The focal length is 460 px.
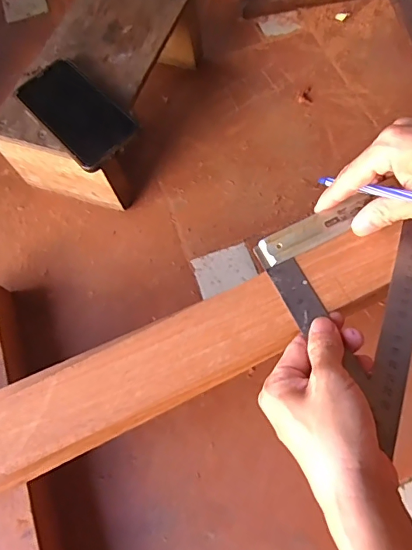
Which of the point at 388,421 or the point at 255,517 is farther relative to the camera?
the point at 255,517

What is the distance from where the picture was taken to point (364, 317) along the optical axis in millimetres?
446

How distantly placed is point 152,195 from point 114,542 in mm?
392

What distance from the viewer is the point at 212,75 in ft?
2.22

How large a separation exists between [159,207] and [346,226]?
0.29m

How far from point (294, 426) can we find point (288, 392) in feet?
0.08

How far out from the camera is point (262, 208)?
583 mm

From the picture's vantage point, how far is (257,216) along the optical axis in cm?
57.9

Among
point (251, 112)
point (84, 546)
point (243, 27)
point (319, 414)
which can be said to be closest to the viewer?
point (319, 414)

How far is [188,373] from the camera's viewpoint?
1.168 feet

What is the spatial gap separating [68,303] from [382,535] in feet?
1.38

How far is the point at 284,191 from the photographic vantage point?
1.929 ft

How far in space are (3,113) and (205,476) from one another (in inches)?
18.23

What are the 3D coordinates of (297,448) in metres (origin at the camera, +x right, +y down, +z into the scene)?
(0.058, 0.109, 0.296)

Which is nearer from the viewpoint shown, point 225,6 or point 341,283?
point 341,283

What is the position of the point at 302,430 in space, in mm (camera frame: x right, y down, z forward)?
(61, 97, 293)

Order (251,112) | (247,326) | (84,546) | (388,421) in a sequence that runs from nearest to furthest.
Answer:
1. (388,421)
2. (247,326)
3. (84,546)
4. (251,112)

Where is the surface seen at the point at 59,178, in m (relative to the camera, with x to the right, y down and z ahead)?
(-0.183, -0.122, 0.581)

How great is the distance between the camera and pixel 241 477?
47.9 cm

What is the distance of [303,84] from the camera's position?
655mm

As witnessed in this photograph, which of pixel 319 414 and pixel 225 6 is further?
pixel 225 6

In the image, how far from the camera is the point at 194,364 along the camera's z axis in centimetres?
35.8

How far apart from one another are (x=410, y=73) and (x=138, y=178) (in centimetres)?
41.5
